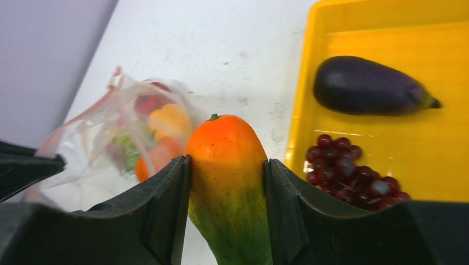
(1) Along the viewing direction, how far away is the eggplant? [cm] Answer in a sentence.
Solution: The range from the camera to the eggplant is 29.2 cm.
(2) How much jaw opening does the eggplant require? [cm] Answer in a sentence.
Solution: From the image, the width of the eggplant is estimated at 6.1 cm.
